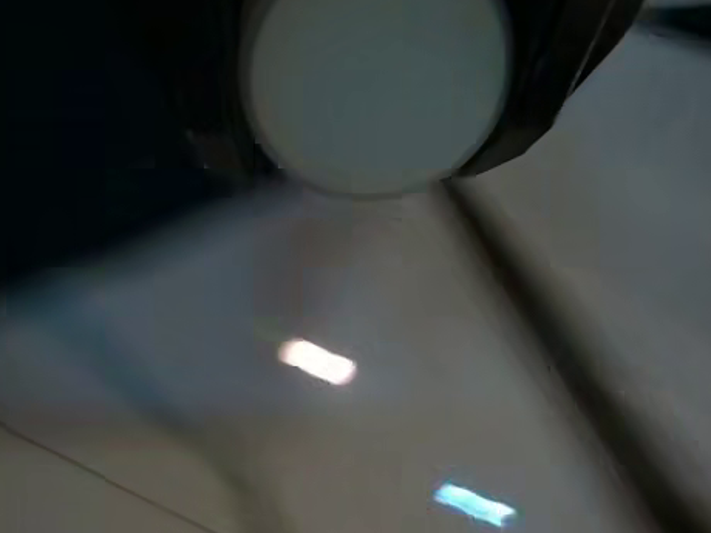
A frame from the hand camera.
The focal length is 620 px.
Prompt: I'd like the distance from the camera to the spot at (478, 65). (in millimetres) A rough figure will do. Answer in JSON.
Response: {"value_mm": 71}

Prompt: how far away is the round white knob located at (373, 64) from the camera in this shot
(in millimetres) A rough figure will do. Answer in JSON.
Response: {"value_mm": 71}

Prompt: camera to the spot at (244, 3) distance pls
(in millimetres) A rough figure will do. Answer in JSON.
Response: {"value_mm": 69}

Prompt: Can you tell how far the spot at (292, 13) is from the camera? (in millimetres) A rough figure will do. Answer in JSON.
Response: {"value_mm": 67}

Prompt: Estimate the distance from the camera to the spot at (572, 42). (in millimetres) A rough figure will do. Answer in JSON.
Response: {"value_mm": 76}

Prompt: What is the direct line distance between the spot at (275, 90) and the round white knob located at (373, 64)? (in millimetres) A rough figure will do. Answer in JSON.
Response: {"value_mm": 12}

